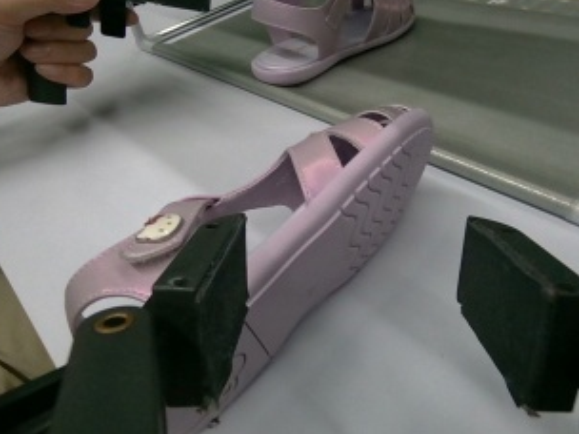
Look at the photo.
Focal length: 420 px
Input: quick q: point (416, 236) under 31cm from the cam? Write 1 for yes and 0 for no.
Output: 1
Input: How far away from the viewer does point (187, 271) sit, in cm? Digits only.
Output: 7.6
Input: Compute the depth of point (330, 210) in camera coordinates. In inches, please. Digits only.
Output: 5.6
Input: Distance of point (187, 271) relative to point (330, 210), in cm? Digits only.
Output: 7.5
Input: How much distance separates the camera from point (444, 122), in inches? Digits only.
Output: 10.5
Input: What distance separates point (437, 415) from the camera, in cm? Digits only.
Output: 14.6
